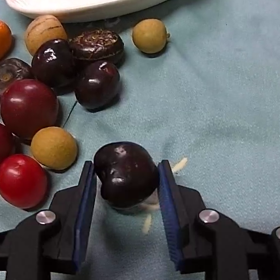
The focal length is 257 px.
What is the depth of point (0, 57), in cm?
23.2
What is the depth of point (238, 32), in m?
0.194
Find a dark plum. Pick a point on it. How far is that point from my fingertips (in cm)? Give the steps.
Where the fingertips would meet: pixel (130, 175), depth ≈ 12.9 cm
Dark plum: pixel (126, 173), depth ≈ 10.5 cm
Ahead = object depth - fingertip depth = 10.5 - 12.9 = -2.4 cm
Right of the fingertips ≈ -0.2 cm
Down from the fingertips ≈ -0.7 cm
Straight-line distance = sqrt(ahead^2 + right^2 + down^2) = sqrt((-2.4)^2 + (-0.2)^2 + (-0.7)^2) = 2.5 cm
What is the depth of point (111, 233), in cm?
12.0
